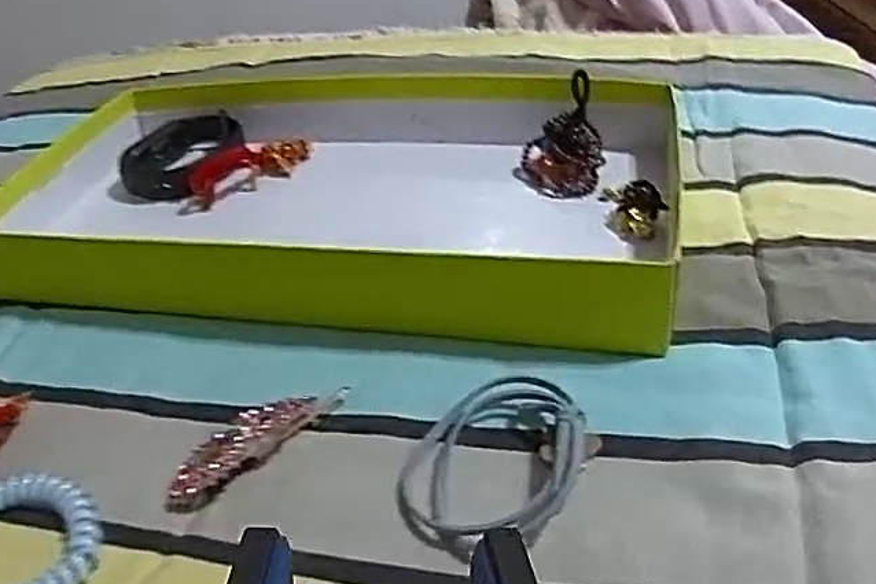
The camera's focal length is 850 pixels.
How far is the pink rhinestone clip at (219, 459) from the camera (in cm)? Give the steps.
Physical size ≈ 5.0 cm
Edge pixels: (164, 500), (305, 397)
Size in the image = √((305 - 164)² + (500 - 397)²) = 175 px
Distance from the camera = focal length · physical size / size in the image = 850 · 5.0 / 175 = 24.3 cm
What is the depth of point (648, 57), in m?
0.443
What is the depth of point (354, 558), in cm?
20.7
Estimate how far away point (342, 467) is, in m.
0.232
